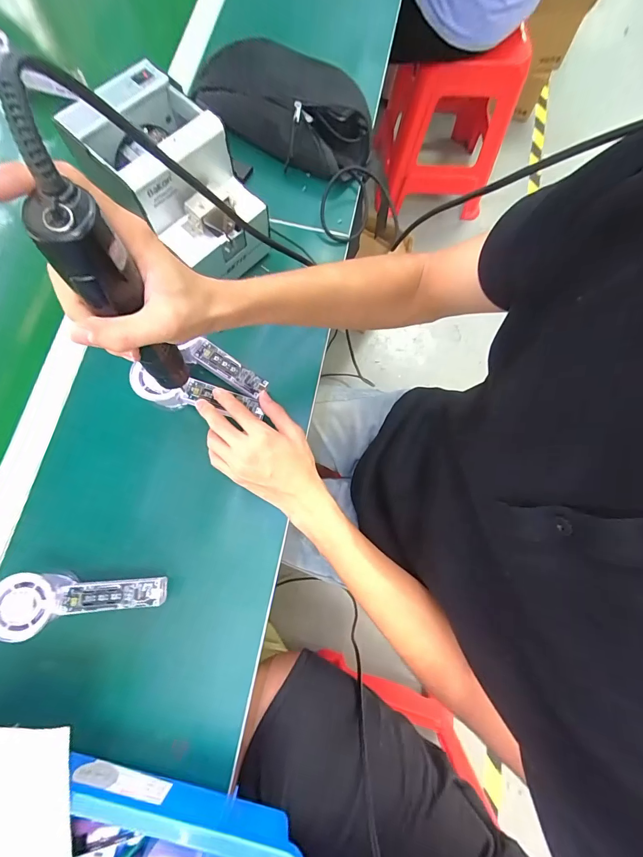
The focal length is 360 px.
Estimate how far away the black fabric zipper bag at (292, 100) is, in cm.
52.9
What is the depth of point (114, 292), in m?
0.251
